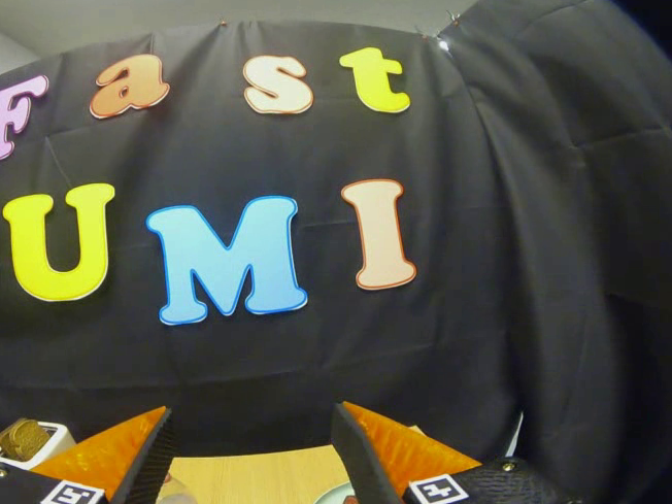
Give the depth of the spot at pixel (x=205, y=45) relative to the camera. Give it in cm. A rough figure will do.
It's roughly 74 centimeters from the lens.

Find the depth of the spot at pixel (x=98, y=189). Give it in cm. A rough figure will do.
62 centimeters or so.

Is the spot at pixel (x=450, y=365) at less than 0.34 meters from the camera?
No

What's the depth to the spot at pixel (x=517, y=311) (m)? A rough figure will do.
That's 0.75 meters.

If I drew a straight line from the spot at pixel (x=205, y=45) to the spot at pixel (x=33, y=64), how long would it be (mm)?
My estimate is 569 millimeters.

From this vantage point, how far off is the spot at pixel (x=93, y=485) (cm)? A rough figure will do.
Maybe 5 centimeters.

